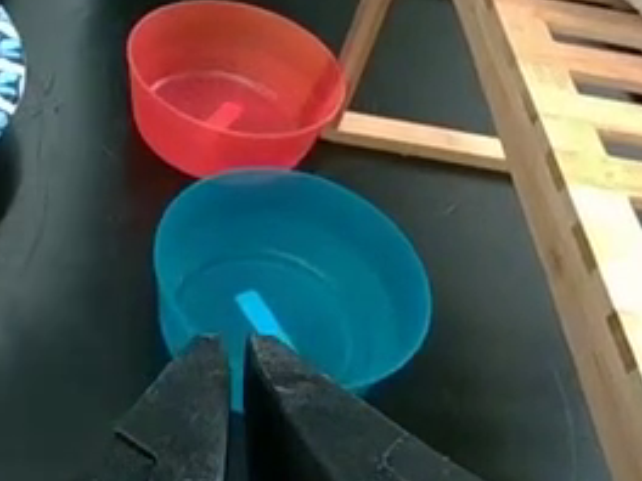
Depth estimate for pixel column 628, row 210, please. ~21.1 centimeters
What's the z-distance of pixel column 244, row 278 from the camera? ~37.4 centimeters
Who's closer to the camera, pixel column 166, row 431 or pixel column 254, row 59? Pixel column 166, row 431
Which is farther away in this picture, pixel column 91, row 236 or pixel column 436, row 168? Pixel column 436, row 168
